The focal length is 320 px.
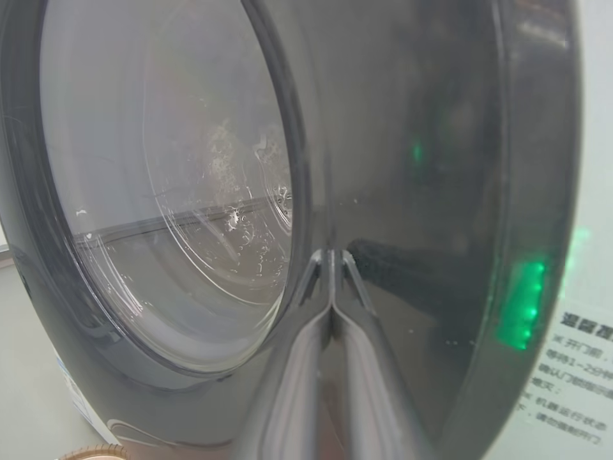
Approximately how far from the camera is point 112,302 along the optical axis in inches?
11.52

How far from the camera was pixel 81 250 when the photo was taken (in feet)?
1.009

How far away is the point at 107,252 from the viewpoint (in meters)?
0.310

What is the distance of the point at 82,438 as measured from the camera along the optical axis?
489 mm

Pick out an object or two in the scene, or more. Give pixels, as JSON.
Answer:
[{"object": "door", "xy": [422, 160]}]
